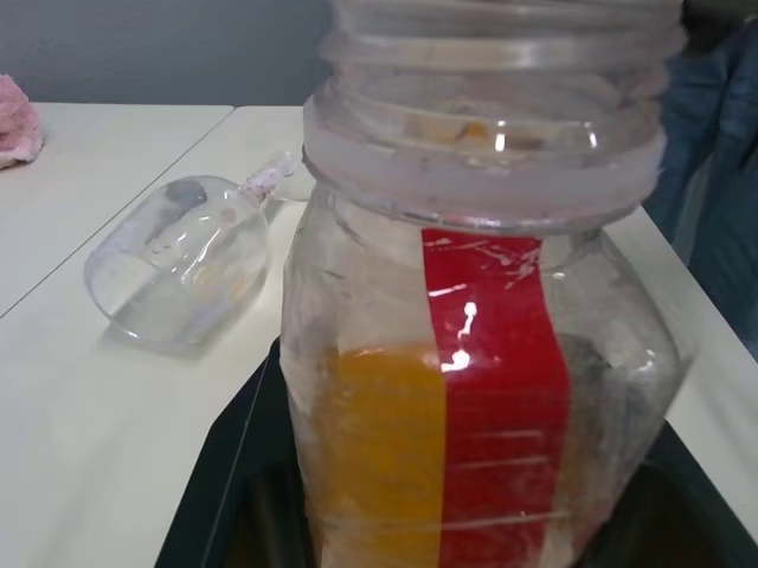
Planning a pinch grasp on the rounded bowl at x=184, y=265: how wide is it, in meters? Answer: It measures about 0.079m.
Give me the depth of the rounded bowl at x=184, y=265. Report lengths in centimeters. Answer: It's about 24.6cm away.
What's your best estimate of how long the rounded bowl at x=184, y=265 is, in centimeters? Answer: Around 14.1cm, longest side.
